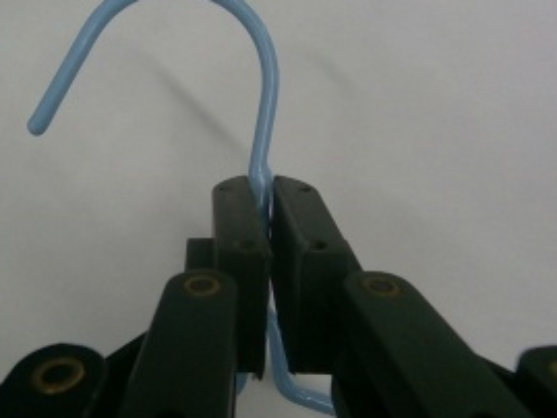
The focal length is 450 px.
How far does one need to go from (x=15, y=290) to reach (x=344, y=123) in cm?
12.2

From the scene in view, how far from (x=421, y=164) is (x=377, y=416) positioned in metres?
0.11

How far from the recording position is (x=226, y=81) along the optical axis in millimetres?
156

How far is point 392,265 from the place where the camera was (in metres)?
0.15

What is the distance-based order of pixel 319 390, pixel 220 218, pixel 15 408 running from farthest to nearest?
pixel 319 390 > pixel 220 218 > pixel 15 408

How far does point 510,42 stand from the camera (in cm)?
17.1

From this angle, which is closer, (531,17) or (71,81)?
(71,81)

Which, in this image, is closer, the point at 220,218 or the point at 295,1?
the point at 220,218

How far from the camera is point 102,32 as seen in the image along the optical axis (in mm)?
155

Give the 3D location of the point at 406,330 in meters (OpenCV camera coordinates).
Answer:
(0.017, 0.016, 0.064)

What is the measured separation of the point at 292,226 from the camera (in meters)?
0.08

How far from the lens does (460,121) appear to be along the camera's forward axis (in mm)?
163

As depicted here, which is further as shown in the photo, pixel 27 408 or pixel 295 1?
pixel 295 1

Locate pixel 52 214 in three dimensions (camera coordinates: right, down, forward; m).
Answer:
(-0.074, 0.002, 0.140)

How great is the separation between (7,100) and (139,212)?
0.06 meters

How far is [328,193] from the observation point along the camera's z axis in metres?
0.15

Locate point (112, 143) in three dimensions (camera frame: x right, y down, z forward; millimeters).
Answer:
(-57, -22, 147)

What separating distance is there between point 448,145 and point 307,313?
0.345 ft

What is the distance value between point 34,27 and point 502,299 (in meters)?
0.18

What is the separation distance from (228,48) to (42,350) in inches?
5.04

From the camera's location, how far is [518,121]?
0.541ft

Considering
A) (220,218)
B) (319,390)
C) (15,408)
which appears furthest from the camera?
(319,390)

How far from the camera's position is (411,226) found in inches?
6.03
